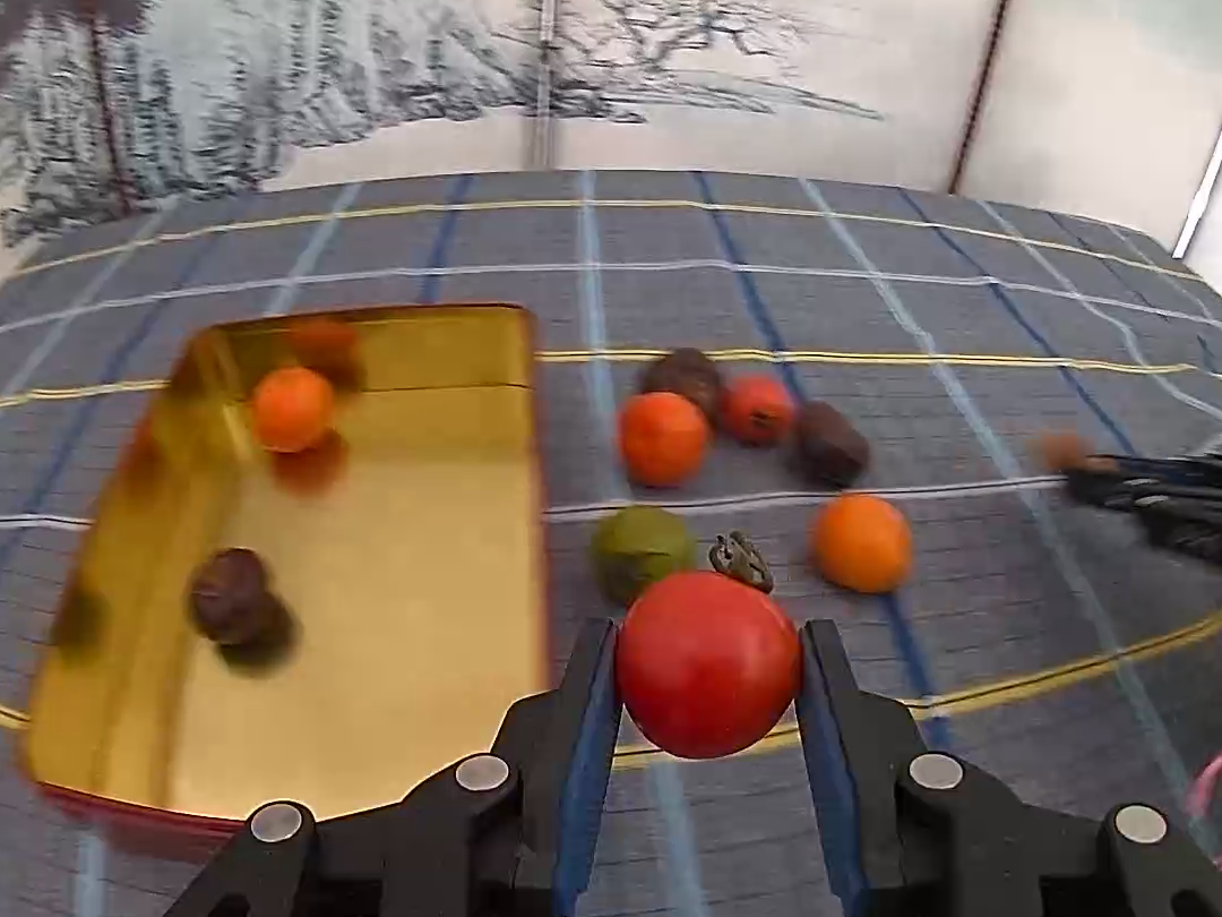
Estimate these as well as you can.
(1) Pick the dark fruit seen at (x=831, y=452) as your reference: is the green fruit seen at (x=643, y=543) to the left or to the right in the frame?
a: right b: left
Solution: b
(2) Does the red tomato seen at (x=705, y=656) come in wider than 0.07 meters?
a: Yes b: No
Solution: b
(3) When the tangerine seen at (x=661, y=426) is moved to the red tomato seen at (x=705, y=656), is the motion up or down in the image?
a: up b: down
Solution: b
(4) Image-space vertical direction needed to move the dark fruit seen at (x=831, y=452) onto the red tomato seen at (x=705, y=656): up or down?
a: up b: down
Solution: b
